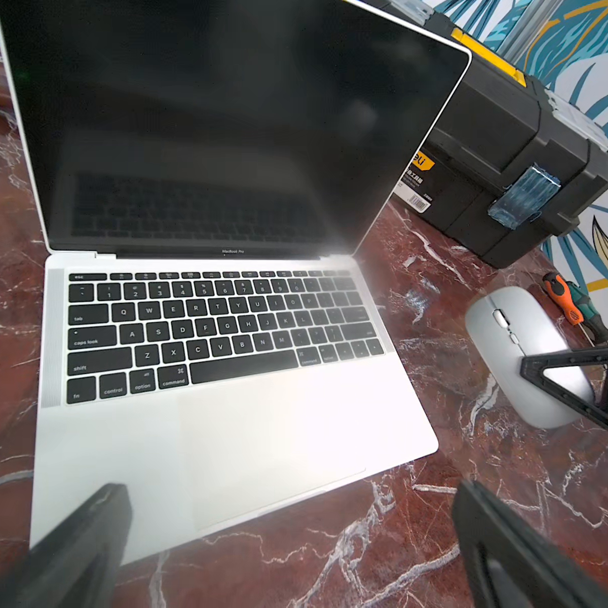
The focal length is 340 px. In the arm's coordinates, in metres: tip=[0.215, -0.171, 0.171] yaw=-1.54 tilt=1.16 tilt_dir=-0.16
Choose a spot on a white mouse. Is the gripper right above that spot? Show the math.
White mouse: pixel (511, 328)
Going straight down, the gripper lands at: (191, 540)
Offset right in the picture ≈ 0.222 m
Offset up in the picture ≈ 0.137 m
Picture right, in the arm's axes = (cos(yaw), sin(yaw)) = (cos(-1.54), sin(-1.54)) = (0.031, -1.000)
Picture up, in the arm's axes = (-sin(yaw), cos(yaw)) = (1.000, 0.031)
Move = offset right * picture right + offset up * picture up = 0.222 * (0.031, -1.000) + 0.137 * (1.000, 0.031) = (0.144, -0.218) m
Target = tip + move = (0.215, -0.171) + (0.144, -0.218) = (0.359, -0.389) m
Length of the move = sqrt(0.144^2 + (-0.218)^2) = 0.261 m
Lined up (within 0.02 m)? 0.261 >= 0.02, so no
